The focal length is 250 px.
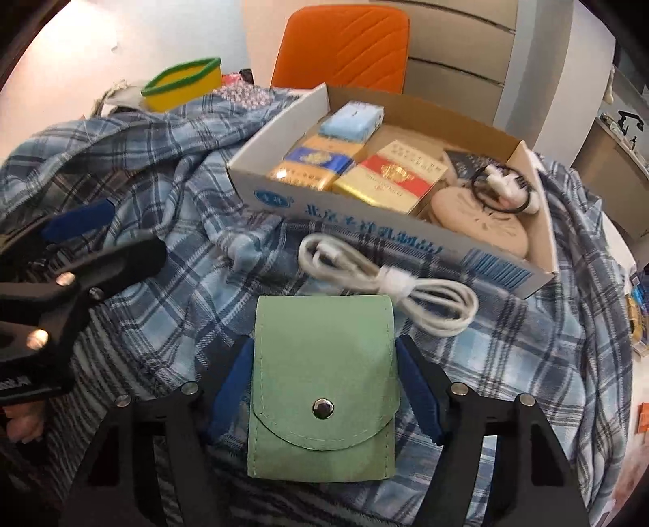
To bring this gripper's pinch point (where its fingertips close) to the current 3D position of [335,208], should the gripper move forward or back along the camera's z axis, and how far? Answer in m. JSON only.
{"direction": "forward", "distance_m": 0.020}

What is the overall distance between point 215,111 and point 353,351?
1.053 ft

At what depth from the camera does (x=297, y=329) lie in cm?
11.4

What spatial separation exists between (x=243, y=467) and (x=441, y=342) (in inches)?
5.18

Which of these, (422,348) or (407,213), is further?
(407,213)

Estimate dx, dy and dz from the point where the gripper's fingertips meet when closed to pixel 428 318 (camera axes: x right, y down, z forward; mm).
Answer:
(59, -10, 3)

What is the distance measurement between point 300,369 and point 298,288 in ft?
0.194

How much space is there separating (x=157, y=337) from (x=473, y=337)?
209mm

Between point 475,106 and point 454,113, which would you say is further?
point 475,106

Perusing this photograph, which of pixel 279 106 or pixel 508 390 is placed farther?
pixel 279 106

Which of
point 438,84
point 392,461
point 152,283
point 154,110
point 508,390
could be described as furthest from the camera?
point 438,84

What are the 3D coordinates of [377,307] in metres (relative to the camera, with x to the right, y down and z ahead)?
(0.026, 0.016, 0.118)

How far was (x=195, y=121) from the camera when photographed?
228mm

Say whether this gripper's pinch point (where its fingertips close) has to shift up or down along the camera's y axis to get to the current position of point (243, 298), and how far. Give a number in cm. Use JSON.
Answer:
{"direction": "up", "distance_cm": 2.0}

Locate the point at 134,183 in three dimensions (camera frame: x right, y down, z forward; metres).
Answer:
(-0.194, -0.092, 0.188)

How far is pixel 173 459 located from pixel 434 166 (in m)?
0.228

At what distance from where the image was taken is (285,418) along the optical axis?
9.5 centimetres

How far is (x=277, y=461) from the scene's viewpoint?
0.085 meters

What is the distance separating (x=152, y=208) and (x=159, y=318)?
11.8 centimetres

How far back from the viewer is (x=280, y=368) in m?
0.106

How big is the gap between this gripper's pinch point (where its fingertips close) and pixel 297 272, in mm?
47

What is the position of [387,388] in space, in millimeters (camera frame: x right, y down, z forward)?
(28, 51, 100)

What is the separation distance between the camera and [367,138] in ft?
0.705

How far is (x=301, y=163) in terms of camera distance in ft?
0.596

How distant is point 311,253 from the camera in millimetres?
156

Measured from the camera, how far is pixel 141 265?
8.1 centimetres

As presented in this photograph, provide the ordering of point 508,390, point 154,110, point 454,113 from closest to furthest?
point 508,390, point 454,113, point 154,110
